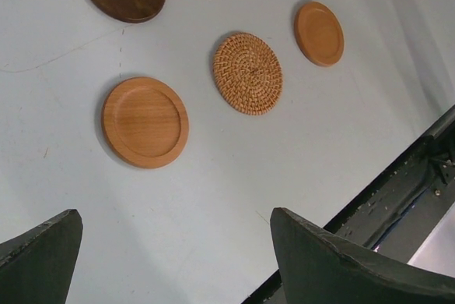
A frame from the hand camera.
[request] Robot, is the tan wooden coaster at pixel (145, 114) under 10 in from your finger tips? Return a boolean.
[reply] True
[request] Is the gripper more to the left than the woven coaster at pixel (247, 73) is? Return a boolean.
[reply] True
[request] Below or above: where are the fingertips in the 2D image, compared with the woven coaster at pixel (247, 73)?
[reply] Below
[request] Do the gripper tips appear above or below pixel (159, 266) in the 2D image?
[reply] Above
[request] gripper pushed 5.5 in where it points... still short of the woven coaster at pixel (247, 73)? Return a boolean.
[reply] True
